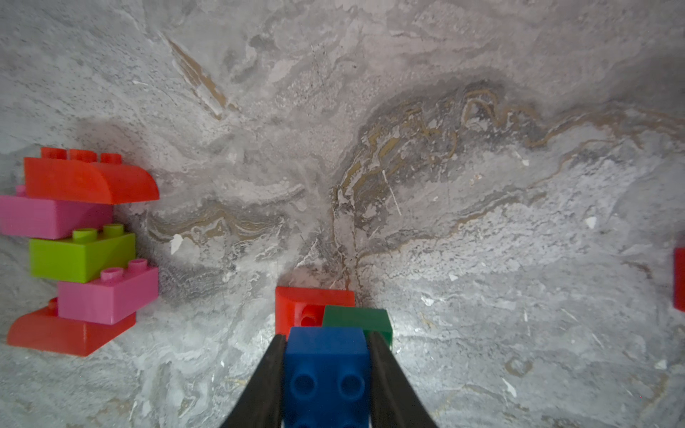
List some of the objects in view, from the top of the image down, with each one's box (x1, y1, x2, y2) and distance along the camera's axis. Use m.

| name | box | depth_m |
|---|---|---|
| red toy block | [24, 147, 159, 204] | 0.121 |
| lime green toy block | [29, 224, 136, 283] | 0.124 |
| pink toy block | [58, 259, 158, 325] | 0.129 |
| red toy block | [275, 286, 355, 337] | 0.130 |
| green toy block | [322, 306, 392, 347] | 0.118 |

